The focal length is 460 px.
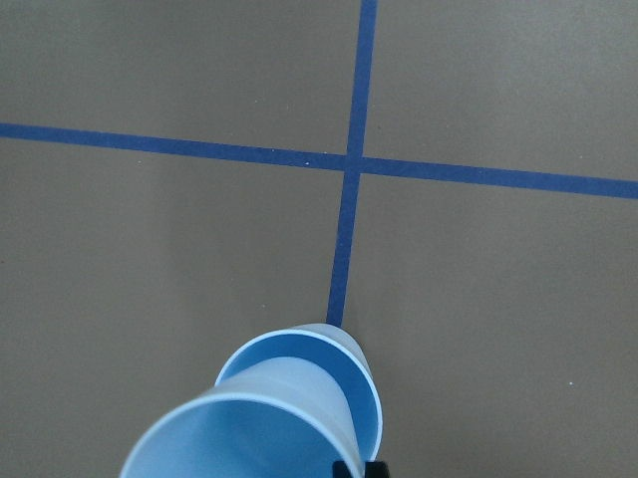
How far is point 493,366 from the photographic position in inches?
10.60

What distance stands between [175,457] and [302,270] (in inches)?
5.36

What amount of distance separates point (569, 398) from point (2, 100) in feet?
1.36

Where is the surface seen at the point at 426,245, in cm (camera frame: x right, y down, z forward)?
(6.4, 0.5, 27.6)

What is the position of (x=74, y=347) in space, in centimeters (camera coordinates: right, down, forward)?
(-16.4, 7.4, 30.7)

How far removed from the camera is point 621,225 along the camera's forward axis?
26.1 cm

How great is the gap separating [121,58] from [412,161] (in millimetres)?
205

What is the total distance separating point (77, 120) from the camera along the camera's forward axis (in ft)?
1.02

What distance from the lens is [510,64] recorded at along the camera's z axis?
27.1 cm

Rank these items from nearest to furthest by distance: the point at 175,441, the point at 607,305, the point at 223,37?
1. the point at 175,441
2. the point at 607,305
3. the point at 223,37

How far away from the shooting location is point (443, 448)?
272mm

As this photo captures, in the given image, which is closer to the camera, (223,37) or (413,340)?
(413,340)

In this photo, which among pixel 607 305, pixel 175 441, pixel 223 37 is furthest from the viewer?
pixel 223 37

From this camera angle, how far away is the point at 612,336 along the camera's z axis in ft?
0.85

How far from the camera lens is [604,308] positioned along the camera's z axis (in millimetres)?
261

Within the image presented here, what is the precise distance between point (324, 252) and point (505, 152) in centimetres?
12.3

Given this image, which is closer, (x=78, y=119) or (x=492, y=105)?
(x=492, y=105)

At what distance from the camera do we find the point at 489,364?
270mm

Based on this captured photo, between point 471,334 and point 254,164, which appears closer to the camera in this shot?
point 471,334

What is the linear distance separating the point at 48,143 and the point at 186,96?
104mm

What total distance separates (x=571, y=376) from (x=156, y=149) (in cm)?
29.0

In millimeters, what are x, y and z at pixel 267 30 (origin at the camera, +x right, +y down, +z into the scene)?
(-33, -132, 293)

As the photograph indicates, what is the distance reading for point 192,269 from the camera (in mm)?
297
